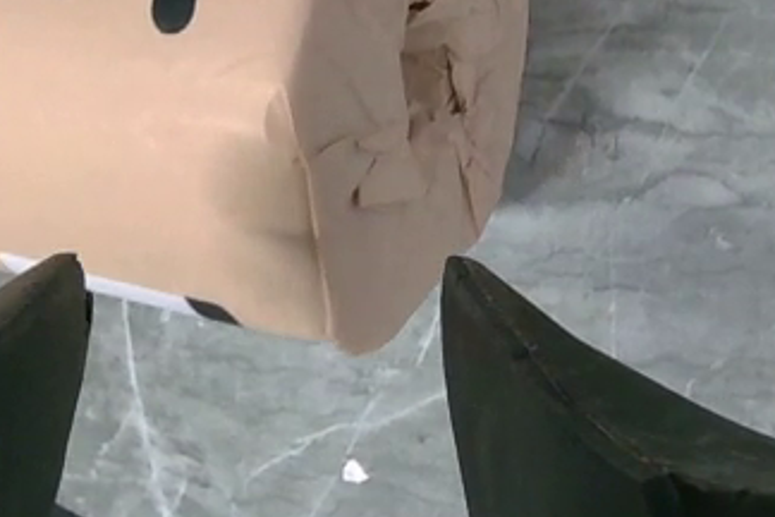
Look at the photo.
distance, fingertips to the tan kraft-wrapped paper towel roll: 0.03 meters
